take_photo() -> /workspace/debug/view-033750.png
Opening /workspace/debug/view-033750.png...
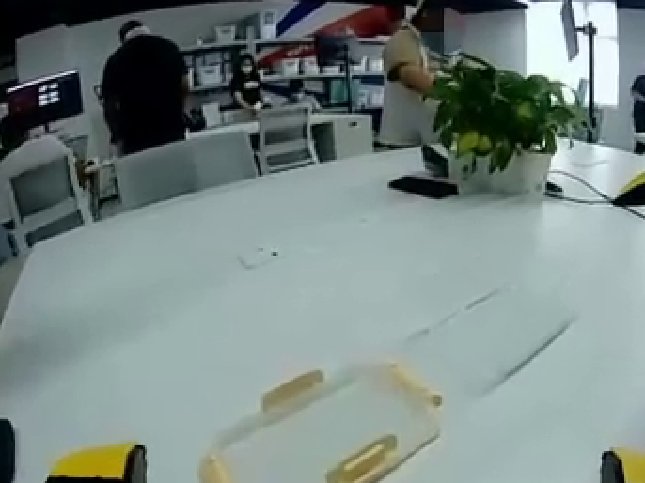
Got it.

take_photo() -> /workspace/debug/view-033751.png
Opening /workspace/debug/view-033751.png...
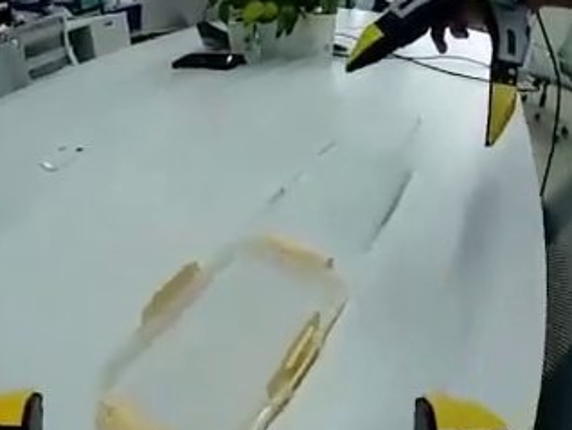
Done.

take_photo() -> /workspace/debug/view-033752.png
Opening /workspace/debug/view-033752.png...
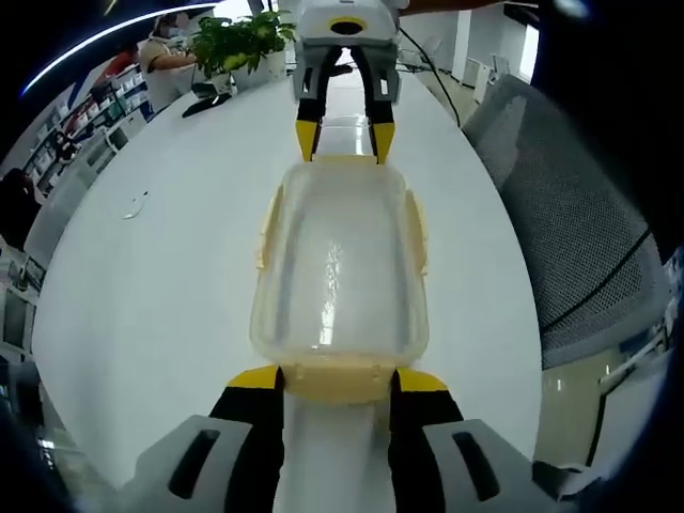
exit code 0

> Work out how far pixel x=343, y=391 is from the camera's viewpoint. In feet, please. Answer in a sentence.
Its depth is about 0.3 ft.
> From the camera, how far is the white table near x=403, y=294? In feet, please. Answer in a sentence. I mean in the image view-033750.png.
It's roughly 1.6 ft from the lens.
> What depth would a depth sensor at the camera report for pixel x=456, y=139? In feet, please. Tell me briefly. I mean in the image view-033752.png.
Approximately 1.1 ft.
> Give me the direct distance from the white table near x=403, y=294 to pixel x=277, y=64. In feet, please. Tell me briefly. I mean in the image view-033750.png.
Roughly 20.6 ft.
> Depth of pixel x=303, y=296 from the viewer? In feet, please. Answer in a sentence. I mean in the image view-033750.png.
It's roughly 1.7 ft from the lens.
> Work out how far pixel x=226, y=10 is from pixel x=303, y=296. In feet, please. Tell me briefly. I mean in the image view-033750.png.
21.0 ft or so.
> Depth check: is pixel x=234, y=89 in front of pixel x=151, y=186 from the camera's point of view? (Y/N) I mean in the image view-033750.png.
N.
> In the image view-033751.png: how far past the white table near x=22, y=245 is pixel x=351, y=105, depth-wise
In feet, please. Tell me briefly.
0.9 ft more distance.
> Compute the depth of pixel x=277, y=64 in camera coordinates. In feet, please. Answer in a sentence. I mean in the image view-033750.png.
That's 19.6 ft.
